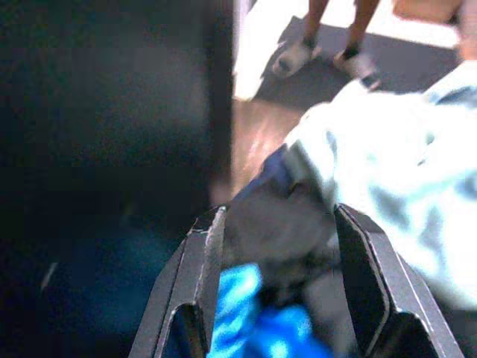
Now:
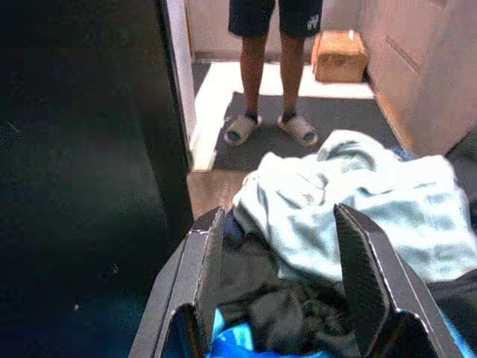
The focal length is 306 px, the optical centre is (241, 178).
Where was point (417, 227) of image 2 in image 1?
out of view
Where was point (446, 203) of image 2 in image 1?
out of view
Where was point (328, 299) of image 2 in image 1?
hidden
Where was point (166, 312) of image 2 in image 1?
on the gripper
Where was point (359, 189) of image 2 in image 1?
out of view
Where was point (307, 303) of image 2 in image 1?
hidden
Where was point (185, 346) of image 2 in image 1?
on the gripper
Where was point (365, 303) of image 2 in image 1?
on the gripper
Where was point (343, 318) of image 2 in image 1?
hidden
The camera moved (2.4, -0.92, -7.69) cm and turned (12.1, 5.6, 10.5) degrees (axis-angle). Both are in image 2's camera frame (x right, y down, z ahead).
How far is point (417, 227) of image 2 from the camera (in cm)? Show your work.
Match in image 1: out of view, so can't triangulate
Depth by eye ≈ 24.2 cm
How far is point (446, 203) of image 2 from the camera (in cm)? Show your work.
Match in image 1: out of view, so can't triangulate
Depth by eye ≈ 23.7 cm
